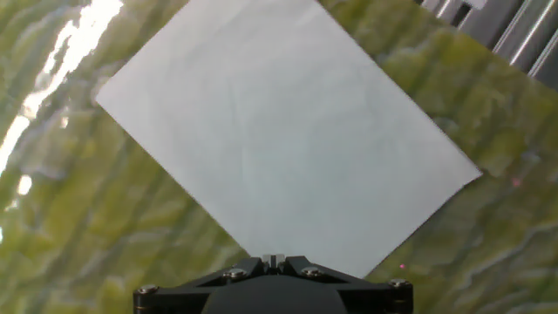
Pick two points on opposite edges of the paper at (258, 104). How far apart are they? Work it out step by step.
True span ≈ 29.8 cm
Opposite edges: (173, 17), (397, 245)
Span in the image = √((397 - 173)² + (245 - 17)²) = 320 px
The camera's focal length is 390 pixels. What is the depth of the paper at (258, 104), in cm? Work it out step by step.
Distance = focal length × true span / span in the image = 390 × 29.8 / 320 = 36.3 cm
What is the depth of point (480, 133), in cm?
36.6
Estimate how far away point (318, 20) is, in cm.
36.3
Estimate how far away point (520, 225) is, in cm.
36.9
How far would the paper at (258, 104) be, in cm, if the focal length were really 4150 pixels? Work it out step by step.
Distance = focal length × true span / span in the image = 4150 × 29.8 / 320 = 386.5 cm
